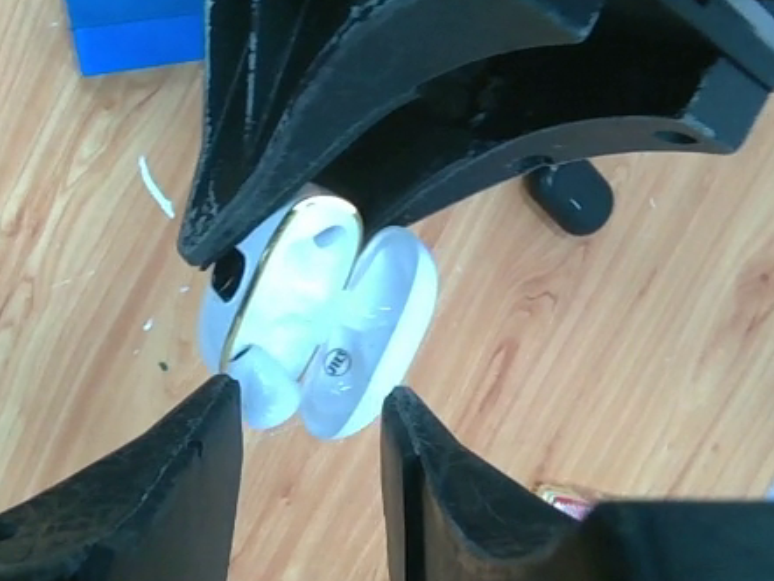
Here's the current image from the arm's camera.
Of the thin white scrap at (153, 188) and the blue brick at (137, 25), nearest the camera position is the blue brick.
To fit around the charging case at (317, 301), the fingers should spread five centimetres.
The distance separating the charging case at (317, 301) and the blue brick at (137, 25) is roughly twenty centimetres.
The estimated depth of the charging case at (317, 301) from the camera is seventeen centimetres.
